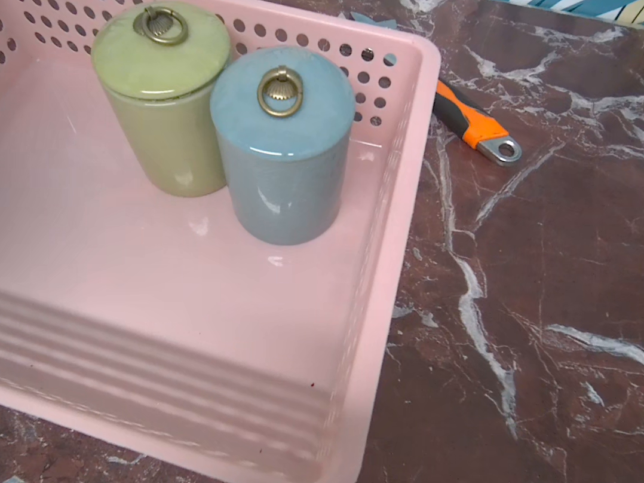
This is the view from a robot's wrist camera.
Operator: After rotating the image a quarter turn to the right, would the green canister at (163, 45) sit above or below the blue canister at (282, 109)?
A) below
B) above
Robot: B
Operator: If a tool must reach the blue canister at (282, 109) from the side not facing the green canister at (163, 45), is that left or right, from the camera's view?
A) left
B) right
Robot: B
